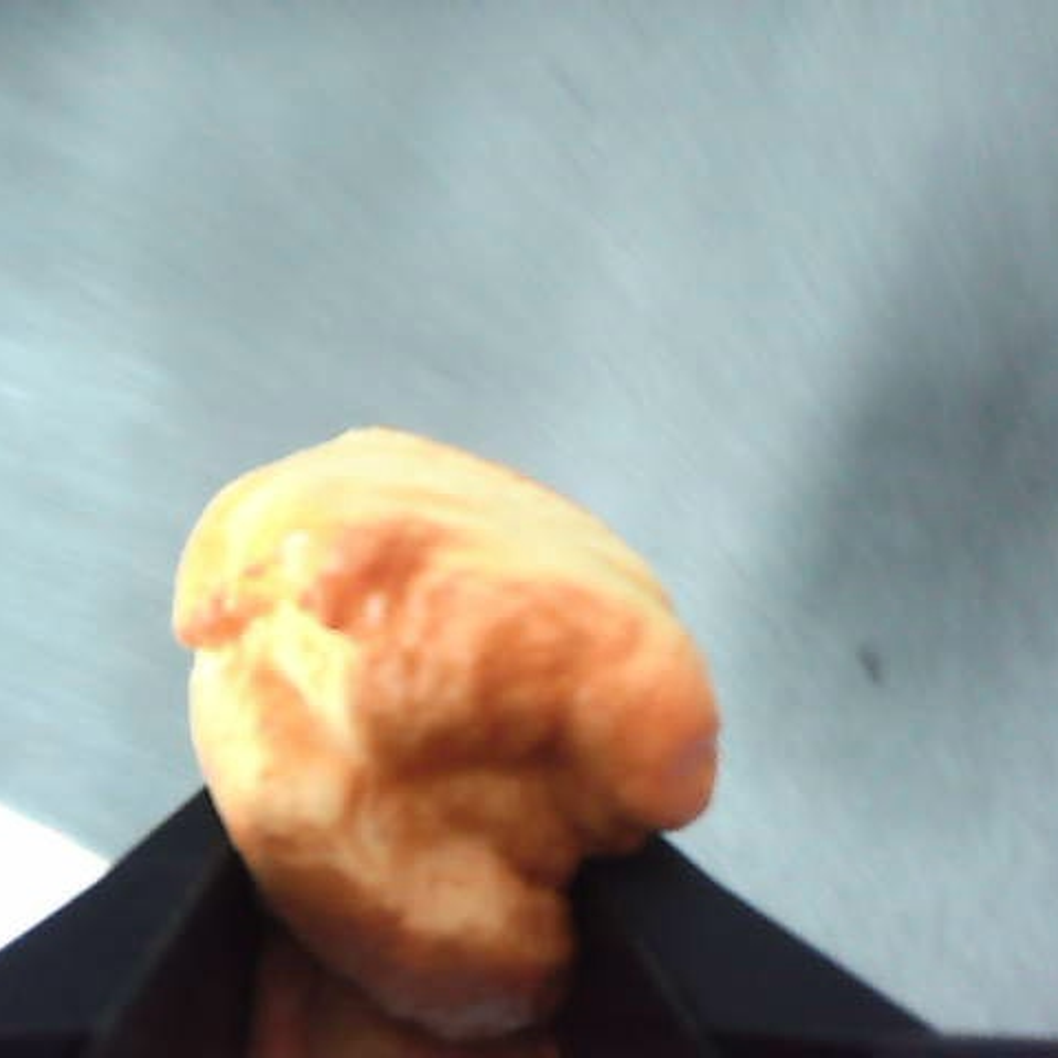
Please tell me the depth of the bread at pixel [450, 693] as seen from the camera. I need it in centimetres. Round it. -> 8 centimetres
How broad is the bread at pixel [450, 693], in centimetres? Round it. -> 5 centimetres
